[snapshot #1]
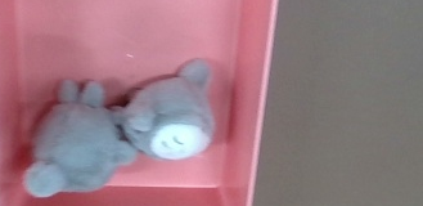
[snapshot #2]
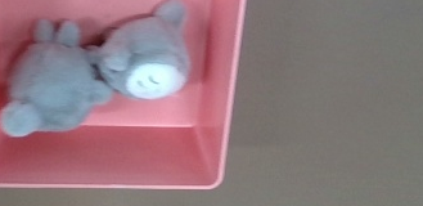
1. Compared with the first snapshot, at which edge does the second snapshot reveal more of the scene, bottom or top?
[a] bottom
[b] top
[a] bottom
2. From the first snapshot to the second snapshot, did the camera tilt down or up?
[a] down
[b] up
[a] down
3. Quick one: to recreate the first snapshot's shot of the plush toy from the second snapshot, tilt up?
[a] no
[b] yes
[b] yes
